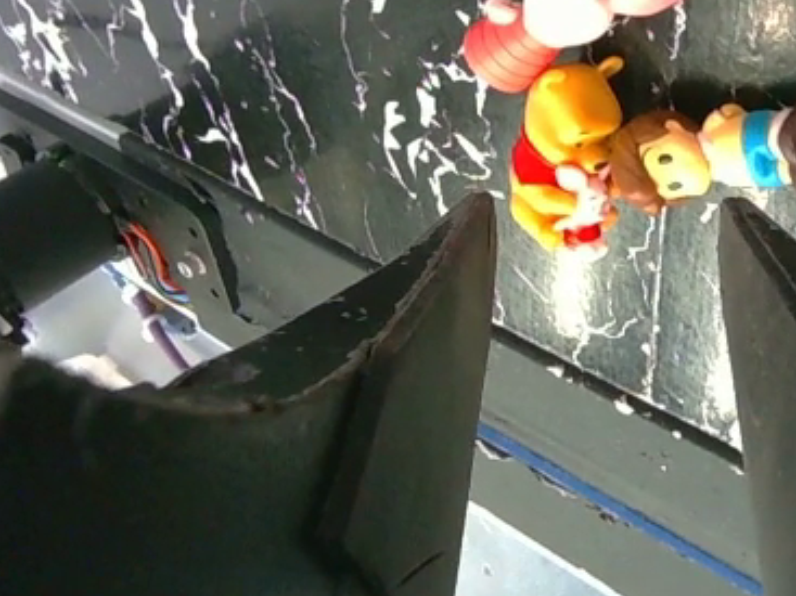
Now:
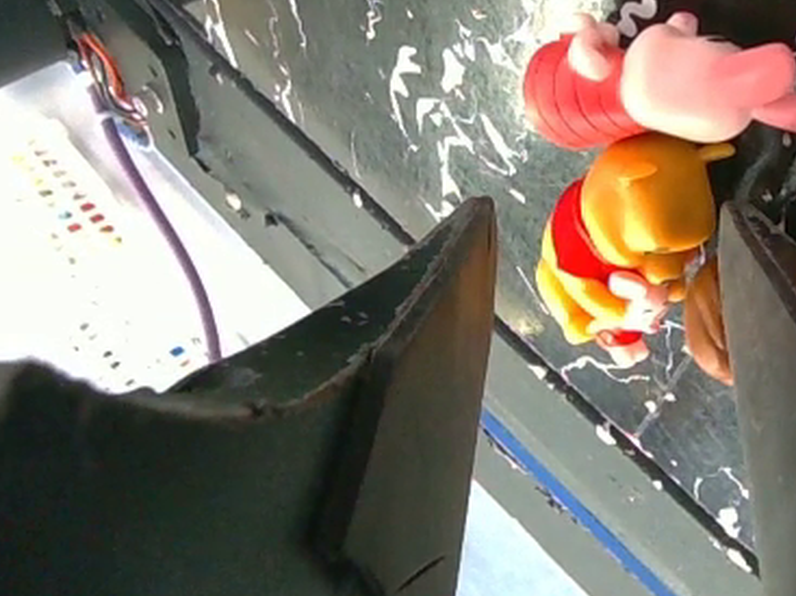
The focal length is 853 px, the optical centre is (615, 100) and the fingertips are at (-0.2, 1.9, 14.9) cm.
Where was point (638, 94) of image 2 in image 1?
[536, 21]
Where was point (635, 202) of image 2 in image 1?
[557, 104]
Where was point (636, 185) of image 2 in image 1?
[553, 87]
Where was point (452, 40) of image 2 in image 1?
[420, 77]
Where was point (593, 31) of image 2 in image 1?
out of view
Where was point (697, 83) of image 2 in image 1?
out of view
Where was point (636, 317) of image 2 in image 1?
[586, 206]
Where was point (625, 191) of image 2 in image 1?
[548, 95]
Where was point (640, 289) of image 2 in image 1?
[581, 177]
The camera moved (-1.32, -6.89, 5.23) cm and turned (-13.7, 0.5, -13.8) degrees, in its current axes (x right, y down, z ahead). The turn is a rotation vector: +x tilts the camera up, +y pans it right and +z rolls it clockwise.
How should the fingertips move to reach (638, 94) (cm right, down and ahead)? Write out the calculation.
Match in image 1: (536, 21)
Lens distortion: small
With the camera's turn undone = (536, 21) rotated by (13.7, -0.5, 13.8) degrees = (572, -211)
Parallax in y = -211 - 94 = -305 px
Pixels from centre = -211 - 100 = -311 px
Depth = (focal length · move down - pixels from centre · move ahead) / parallax = (853 · (-6.89) - (-311) · 5.23) / (-305) = (-5877.17 - (-1626.53)) / (-305) = -4250.64 / (-305) = 13.9 cm
Right of the camera = (x - centre x) · depth / focal length = (638 - 615) · 13.9 / 853 = 0.4 cm
Down from the camera = (y - centre y) · depth / focal length = (94 - 100) · 13.9 / 853 = -0.1 cm
Offset = (right, down, depth) - fingertips = (0.4, -0.1, 13.9) - (-0.2, 1.9, 14.9) = (0.6, -2.0, -1.0) cm
Would the fingertips close on that exact spot? no
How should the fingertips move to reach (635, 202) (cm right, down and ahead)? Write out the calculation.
Match in image 1: (557, 104)
Lens distortion: small
With the camera's turn undone = (557, 104) rotated by (13.7, -0.5, 13.8) degrees = (574, -117)
Parallax in y = -117 - 202 = -319 px
Pixels from centre = -117 - 100 = -217 px
Depth = (focal length · move down - pixels from centre · move ahead) / parallax = (853 · (-6.89) - (-217) · 5.23) / (-319) = (-5877.17 - (-1134.91)) / (-319) = -4742.26 / (-319) = 14.9 cm
Right of the camera = (x - centre x) · depth / focal length = (635 - 615) · 14.9 / 853 = 0.3 cm
Down from the camera = (y - centre y) · depth / focal length = (202 - 100) · 14.9 / 853 = 1.8 cm
Offset = (right, down, depth) - fingertips = (0.3, 1.8, 14.9) - (-0.2, 1.9, 14.9) = (0.5, -0.1, 0.0) cm
Would the fingertips close on that exact spot? yes
